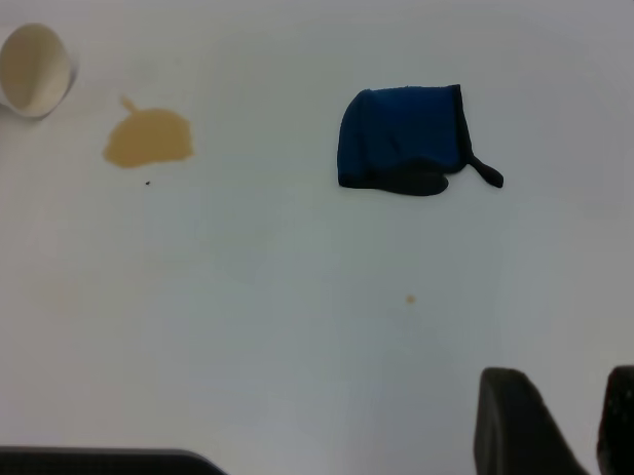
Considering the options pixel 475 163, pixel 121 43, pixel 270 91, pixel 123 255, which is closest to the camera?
pixel 123 255

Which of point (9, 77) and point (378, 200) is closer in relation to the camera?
point (378, 200)

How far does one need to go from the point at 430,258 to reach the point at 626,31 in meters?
0.366

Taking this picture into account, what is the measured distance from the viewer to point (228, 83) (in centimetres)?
65.2

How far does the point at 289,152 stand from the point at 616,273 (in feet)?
1.006

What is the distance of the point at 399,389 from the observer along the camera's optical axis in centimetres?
47.6

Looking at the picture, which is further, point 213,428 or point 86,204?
point 86,204

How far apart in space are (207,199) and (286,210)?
0.244 ft

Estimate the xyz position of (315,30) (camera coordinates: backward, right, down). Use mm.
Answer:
(-692, -1, -229)

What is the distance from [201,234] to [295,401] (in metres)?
0.174

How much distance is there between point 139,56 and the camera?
0.674m

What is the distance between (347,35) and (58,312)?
412mm

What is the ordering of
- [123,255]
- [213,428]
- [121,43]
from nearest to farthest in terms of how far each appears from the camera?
[213,428]
[123,255]
[121,43]

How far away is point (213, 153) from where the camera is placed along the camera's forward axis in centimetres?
60.3

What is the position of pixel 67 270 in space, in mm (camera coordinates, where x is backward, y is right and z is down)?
(-538, -213, 28)

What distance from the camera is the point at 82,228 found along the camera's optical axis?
56.0cm

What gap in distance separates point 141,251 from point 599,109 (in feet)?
1.506

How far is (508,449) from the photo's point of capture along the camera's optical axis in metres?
0.091

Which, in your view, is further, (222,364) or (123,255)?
(123,255)

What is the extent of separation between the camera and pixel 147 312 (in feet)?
1.689

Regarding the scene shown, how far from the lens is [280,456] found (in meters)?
0.452

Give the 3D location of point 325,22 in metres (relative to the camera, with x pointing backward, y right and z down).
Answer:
(-0.699, 0.009, -0.240)

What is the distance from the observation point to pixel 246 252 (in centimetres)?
54.3
